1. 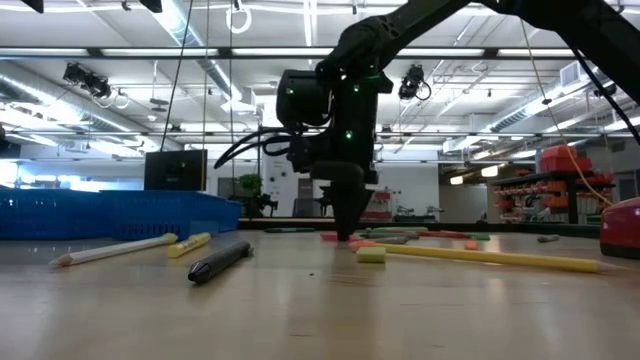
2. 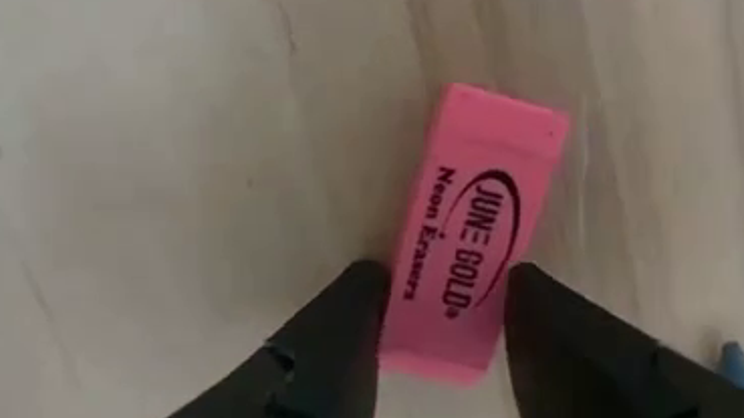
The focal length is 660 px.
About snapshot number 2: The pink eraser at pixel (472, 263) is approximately 0.017 m in width.
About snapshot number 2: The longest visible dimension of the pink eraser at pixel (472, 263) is 0.040 m.
